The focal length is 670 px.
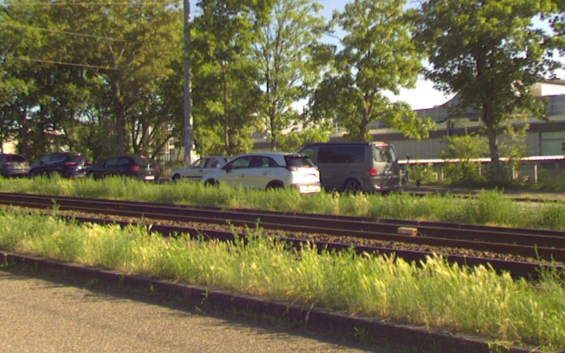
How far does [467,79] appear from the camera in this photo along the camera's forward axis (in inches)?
1038

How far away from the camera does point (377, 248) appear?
9.75 m

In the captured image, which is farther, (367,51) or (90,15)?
(90,15)

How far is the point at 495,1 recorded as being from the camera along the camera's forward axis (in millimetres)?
27094

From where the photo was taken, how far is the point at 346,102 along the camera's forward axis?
33346mm

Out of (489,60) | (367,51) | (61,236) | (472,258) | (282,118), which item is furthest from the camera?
(282,118)

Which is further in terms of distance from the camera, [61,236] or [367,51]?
[367,51]

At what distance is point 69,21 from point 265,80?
527 inches

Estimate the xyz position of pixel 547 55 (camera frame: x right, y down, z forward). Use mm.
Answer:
(10178, -4535, 26064)

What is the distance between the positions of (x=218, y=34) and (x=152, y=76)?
12194 mm

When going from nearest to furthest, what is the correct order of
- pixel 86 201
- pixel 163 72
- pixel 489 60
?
pixel 86 201, pixel 489 60, pixel 163 72

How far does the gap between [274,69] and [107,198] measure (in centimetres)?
2111

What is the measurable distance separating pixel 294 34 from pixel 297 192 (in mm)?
26007

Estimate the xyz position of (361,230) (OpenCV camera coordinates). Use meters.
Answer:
(1.55, 1.01, 13.39)

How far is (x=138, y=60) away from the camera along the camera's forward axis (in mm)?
40973

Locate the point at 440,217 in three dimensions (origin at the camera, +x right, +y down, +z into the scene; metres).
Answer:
(3.20, 0.81, 13.83)

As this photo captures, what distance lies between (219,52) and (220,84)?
262 cm

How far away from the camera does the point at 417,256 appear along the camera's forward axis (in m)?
9.26

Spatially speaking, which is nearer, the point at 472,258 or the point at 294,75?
the point at 472,258

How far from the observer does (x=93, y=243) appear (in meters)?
8.69

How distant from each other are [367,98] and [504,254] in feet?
82.9

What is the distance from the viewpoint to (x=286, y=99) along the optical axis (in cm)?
3969

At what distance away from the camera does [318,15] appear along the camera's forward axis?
1542 inches
